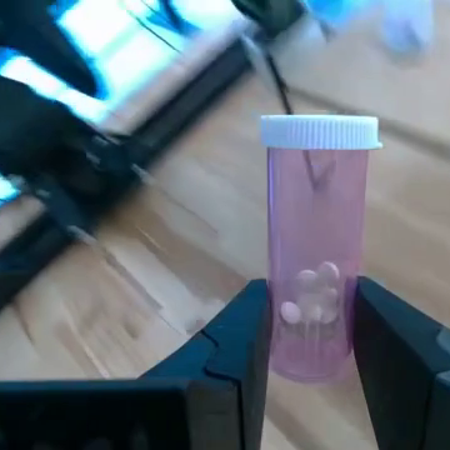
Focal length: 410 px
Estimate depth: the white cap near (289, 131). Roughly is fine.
9 cm.

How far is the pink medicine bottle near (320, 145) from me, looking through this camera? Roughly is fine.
9 cm.

